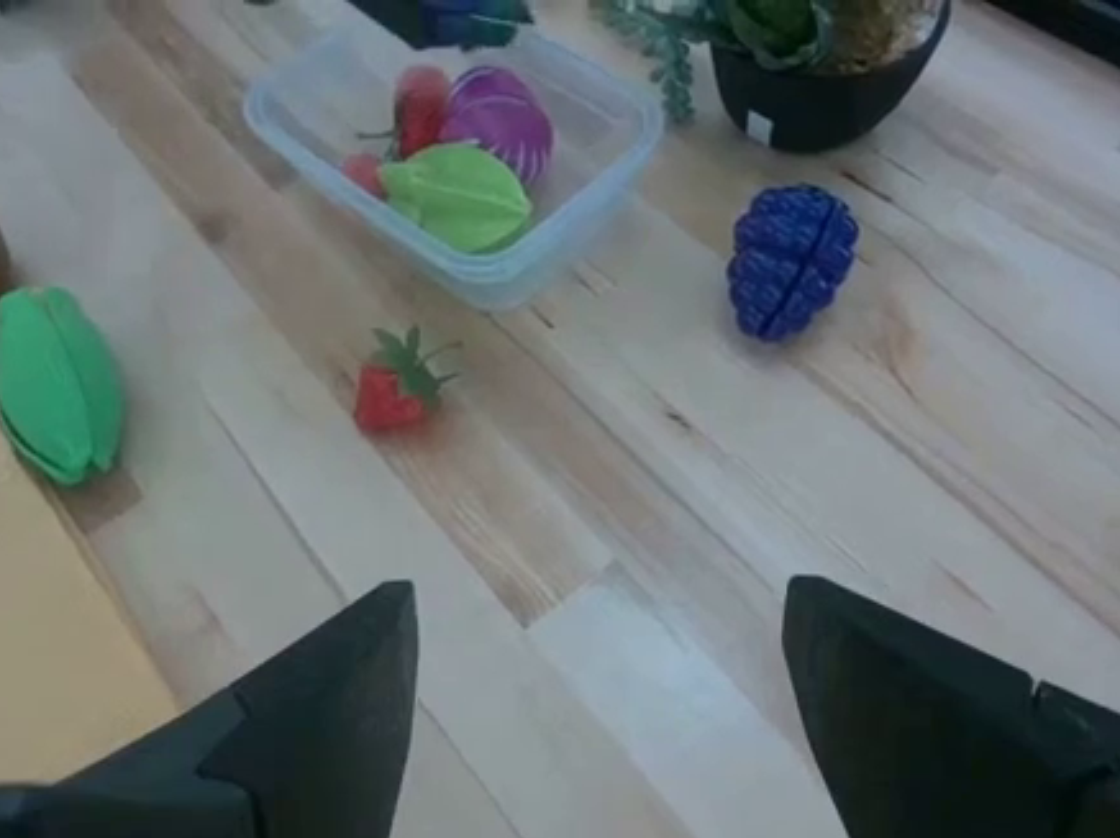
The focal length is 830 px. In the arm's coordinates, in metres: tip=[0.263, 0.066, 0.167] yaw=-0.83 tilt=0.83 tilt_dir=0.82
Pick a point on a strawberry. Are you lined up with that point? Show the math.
Strawberry: pixel (398, 388)
Going straight down, the gripper lands at: (605, 776)
Offset right in the picture ≈ -0.076 m
Offset up in the picture ≈ 0.142 m
Picture right, in the arm's axes = (cos(yaw), sin(yaw)) = (cos(-0.83), sin(-0.83)) = (0.675, -0.738)
Picture up, in the arm's axes = (-sin(yaw), cos(yaw)) = (0.738, 0.675)
Move = offset right × picture right + offset up × picture up = -0.076 × (0.675, -0.738) + 0.142 × (0.738, 0.675) = (0.053, 0.152) m
Target = tip + move = (0.263, 0.066) + (0.053, 0.152) = (0.316, 0.218) m
Length of the move = √(0.053² + 0.152²) = 0.161 m
Lined up (within 0.02 m)? 0.161 ≥ 0.02, so no
